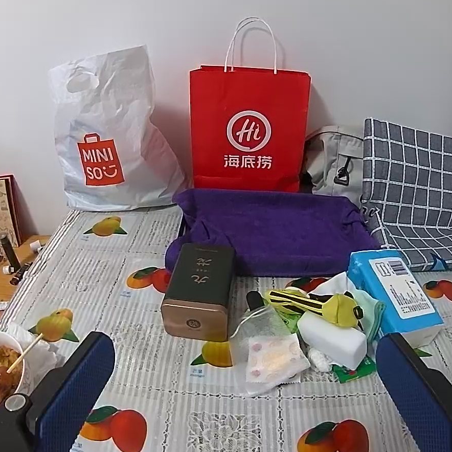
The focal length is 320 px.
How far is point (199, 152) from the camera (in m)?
0.612
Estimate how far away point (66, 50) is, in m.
0.541
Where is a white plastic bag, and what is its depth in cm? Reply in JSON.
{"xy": [118, 163], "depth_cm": 52.0}
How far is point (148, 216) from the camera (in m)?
0.607
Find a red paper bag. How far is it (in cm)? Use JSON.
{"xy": [249, 115], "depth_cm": 56.3}
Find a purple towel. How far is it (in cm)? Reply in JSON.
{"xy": [289, 234], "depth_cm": 57.9}
